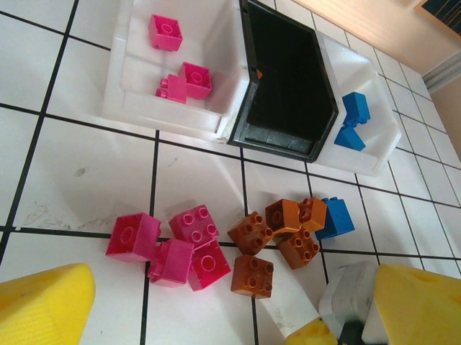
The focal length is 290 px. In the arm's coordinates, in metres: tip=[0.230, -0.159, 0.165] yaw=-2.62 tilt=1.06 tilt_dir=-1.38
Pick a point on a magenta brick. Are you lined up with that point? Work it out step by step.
Magenta brick: at (210, 266)
Going straight down, the gripper lands at: (126, 307)
Offset right in the picture ~ 0.058 m
Offset up in the picture ~ 0.032 m
Picture right, in the arm's axes = (cos(yaw), sin(yaw)) = (cos(-2.62), sin(-2.62)) = (-0.867, -0.498)
Picture up, in the arm's axes = (-sin(yaw), cos(yaw)) = (0.498, -0.867)
Move = offset right * picture right + offset up * picture up = 0.058 * (-0.867, -0.498) + 0.032 * (0.498, -0.867) = (-0.034, -0.057) m
New position = tip + move = (0.230, -0.159) + (-0.034, -0.057) = (0.196, -0.216) m
Length of the move = sqrt((-0.034)**2 + (-0.057)**2) = 0.066 m
Lined up (within 0.02 m)? 0.066 >= 0.02, so no
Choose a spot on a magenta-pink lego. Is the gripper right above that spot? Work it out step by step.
Magenta-pink lego: at (137, 231)
Going straight down, the gripper lands at: (126, 307)
Offset right in the picture ~ -0.007 m (as if seen from straight overhead; perspective puts the point's pixel right of the landing spot)
Offset up in the picture ~ 0.049 m
Picture right, in the arm's axes = (cos(yaw), sin(yaw)) = (cos(-2.62), sin(-2.62)) = (-0.867, -0.498)
Picture up, in the arm's axes = (-sin(yaw), cos(yaw)) = (0.498, -0.867)
Move = offset right * picture right + offset up * picture up = -0.007 * (-0.867, -0.498) + 0.049 * (0.498, -0.867) = (0.030, -0.039) m
New position = tip + move = (0.230, -0.159) + (0.030, -0.039) = (0.260, -0.198) m
Length of the move = sqrt(0.030**2 + (-0.039)**2) = 0.049 m
Lined up (within 0.02 m)? 0.049 >= 0.02, so no
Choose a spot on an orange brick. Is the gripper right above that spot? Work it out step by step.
Orange brick: at (252, 278)
Going straight down, the gripper lands at: (126, 307)
Offset right in the picture ~ 0.098 m
Offset up in the picture ~ 0.026 m
Picture right, in the arm's axes = (cos(yaw), sin(yaw)) = (cos(-2.62), sin(-2.62)) = (-0.867, -0.498)
Picture up, in the arm's axes = (-sin(yaw), cos(yaw)) = (0.498, -0.867)
Move = offset right * picture right + offset up * picture up = 0.098 * (-0.867, -0.498) + 0.026 * (0.498, -0.867) = (-0.072, -0.071) m
New position = tip + move = (0.230, -0.159) + (-0.072, -0.071) = (0.158, -0.230) m
Length of the move = sqrt((-0.072)**2 + (-0.071)**2) = 0.101 m
Lined up (within 0.02 m)? 0.101 >= 0.02, so no
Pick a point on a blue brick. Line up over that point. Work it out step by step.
Blue brick: at (338, 222)
Going straight down, the gripper lands at: (126, 307)
Offset right in the picture ~ 0.207 m
Offset up in the picture ~ 0.092 m
Picture right, in the arm's axes = (cos(yaw), sin(yaw)) = (cos(-2.62), sin(-2.62)) = (-0.867, -0.498)
Picture up, in the arm's axes = (-sin(yaw), cos(yaw)) = (0.498, -0.867)
Move = offset right * picture right + offset up * picture up = 0.207 * (-0.867, -0.498) + 0.092 * (0.498, -0.867) = (-0.134, -0.183) m
New position = tip + move = (0.230, -0.159) + (-0.134, -0.183) = (0.096, -0.342) m
Length of the move = sqrt((-0.134)**2 + (-0.183)**2) = 0.227 m
Lined up to begin with (within 0.02 m)? 0.227 >= 0.02, so no
